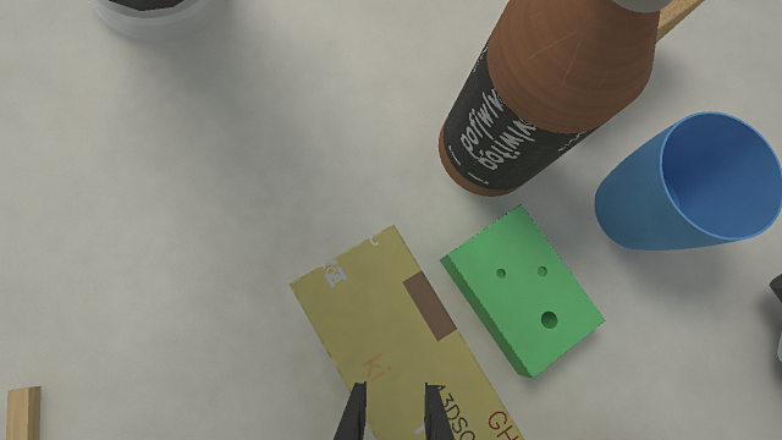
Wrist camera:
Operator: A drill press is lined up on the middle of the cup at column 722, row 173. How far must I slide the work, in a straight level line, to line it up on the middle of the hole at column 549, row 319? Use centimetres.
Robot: 10.4cm
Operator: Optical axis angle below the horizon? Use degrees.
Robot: 76°
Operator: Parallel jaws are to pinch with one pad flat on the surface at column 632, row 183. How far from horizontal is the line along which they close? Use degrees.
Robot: 3°
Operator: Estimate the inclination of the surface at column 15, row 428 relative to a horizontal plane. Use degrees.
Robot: 0°
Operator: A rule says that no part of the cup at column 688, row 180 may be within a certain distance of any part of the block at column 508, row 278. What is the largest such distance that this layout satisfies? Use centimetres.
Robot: 4.2cm
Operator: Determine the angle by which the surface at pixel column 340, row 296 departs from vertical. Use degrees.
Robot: 90°
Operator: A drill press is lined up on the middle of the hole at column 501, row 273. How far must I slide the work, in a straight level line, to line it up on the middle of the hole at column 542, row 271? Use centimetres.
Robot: 2.5cm
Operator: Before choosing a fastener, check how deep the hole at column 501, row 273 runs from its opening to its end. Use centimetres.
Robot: 0.5cm
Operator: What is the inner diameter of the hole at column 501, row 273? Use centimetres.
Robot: 0.6cm
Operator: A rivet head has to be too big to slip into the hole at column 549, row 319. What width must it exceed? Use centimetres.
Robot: 1.0cm
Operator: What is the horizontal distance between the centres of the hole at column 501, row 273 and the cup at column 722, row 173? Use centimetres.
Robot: 11.1cm
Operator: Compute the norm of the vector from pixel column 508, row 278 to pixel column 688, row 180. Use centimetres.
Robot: 13.8cm
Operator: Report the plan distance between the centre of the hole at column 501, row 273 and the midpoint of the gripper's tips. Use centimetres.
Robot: 9.1cm
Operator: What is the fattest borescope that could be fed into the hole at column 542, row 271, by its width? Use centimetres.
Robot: 0.6cm
